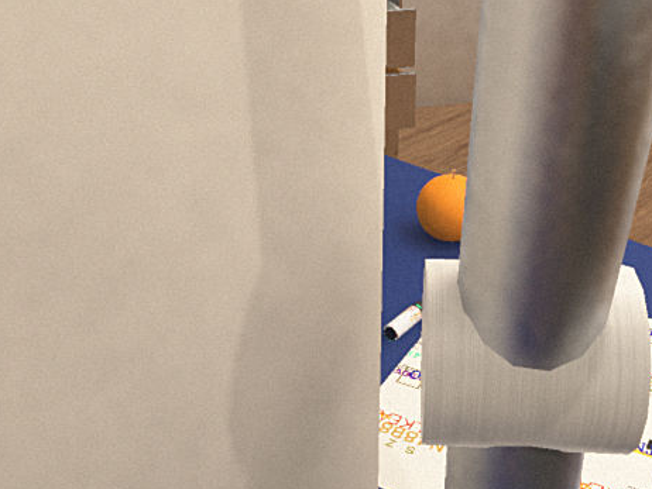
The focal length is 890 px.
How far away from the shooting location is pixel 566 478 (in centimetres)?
42.9

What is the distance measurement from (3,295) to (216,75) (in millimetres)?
109

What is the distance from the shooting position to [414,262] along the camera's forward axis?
0.88m

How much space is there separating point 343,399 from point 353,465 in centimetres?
5.6

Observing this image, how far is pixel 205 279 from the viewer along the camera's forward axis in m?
0.33

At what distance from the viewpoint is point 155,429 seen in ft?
1.07

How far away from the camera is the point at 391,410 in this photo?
682 millimetres

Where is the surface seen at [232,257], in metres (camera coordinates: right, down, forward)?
(-0.036, 0.005, 0.346)

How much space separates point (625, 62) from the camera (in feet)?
0.92

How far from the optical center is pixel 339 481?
1.647ft

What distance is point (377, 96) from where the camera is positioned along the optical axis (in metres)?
0.43

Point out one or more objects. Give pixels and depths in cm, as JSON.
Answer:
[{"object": "battery", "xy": [404, 322], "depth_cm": 76.5}]

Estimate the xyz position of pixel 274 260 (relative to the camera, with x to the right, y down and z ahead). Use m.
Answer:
(-0.022, 0.006, 0.377)
